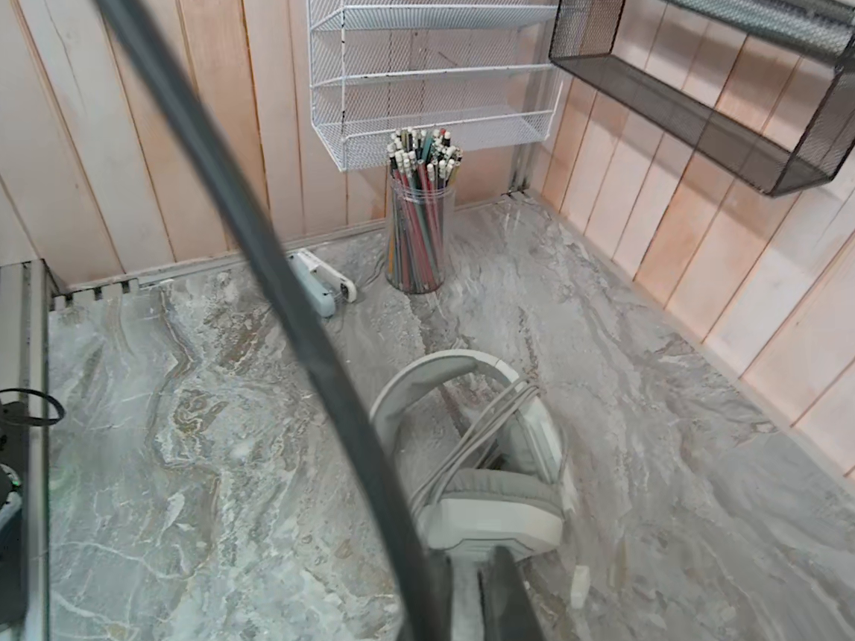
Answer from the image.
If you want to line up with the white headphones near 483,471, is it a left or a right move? right
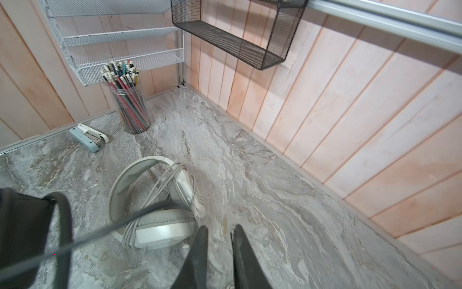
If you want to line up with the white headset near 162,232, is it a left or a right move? left
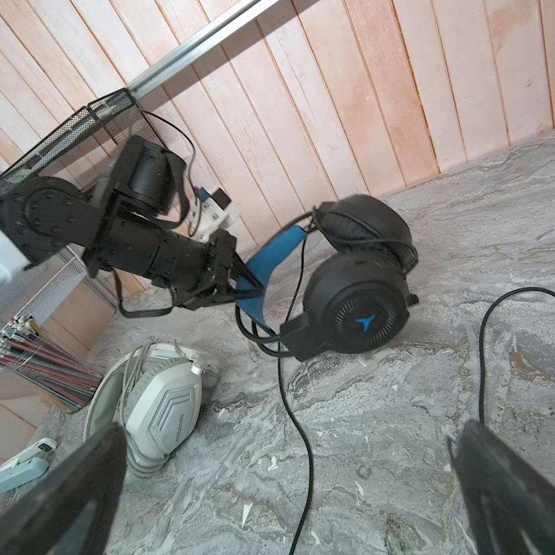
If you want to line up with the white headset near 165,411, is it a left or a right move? left
